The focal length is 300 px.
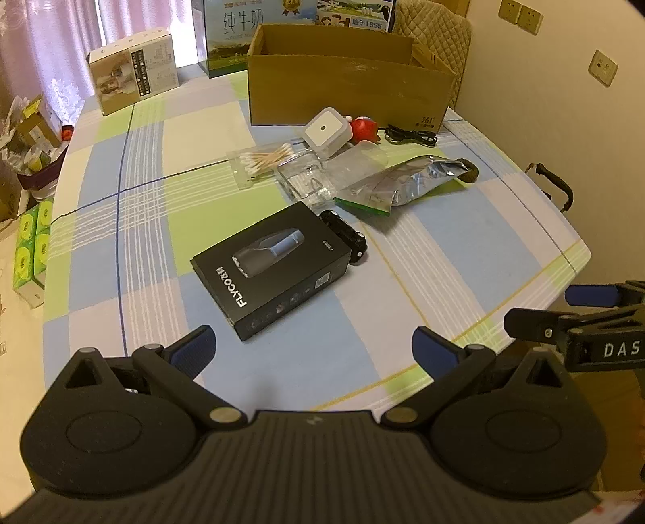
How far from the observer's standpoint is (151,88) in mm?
501

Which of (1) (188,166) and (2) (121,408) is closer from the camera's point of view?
(2) (121,408)

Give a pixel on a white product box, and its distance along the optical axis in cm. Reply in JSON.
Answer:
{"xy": [134, 76], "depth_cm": 45.3}

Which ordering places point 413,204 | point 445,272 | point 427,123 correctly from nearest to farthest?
point 445,272 < point 413,204 < point 427,123

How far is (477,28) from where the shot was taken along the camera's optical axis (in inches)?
29.57

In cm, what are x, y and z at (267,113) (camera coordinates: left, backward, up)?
(7.6, -44.1, 23.1)

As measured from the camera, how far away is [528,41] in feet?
1.969

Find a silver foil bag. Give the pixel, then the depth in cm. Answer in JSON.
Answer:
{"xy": [415, 181], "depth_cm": 33.2}

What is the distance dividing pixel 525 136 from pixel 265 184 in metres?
0.961

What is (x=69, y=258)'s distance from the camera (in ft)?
0.963

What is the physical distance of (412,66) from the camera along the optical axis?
0.376m

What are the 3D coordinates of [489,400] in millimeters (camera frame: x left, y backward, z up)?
(-43, -58, -35)

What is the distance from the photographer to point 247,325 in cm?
24.6

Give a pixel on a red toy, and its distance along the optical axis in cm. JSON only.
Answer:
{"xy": [364, 127], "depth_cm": 41.9}

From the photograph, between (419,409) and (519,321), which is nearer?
(419,409)

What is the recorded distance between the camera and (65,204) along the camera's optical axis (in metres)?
0.342

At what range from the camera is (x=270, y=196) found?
1.227ft

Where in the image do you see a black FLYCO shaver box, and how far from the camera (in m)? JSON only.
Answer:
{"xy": [271, 271], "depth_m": 0.258}

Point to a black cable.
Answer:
[411,136]

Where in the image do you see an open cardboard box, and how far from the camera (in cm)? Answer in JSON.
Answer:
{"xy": [347, 91], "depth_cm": 41.5}

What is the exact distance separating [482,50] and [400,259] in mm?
1041

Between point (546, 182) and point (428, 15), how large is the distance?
684 mm

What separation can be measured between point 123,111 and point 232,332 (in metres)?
0.540
